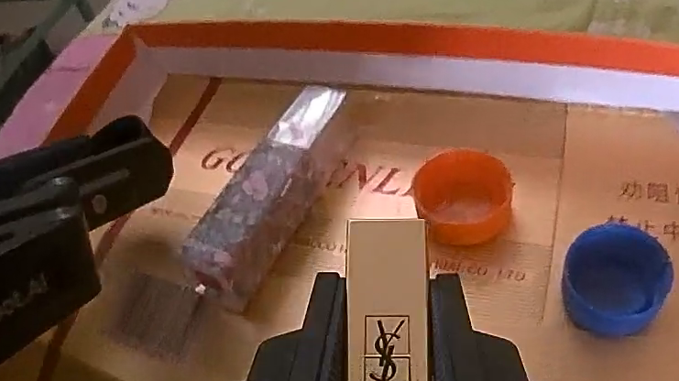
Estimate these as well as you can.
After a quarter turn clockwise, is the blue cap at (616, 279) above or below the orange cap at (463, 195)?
below
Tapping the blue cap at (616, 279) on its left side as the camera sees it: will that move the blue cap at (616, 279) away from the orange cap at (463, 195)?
yes
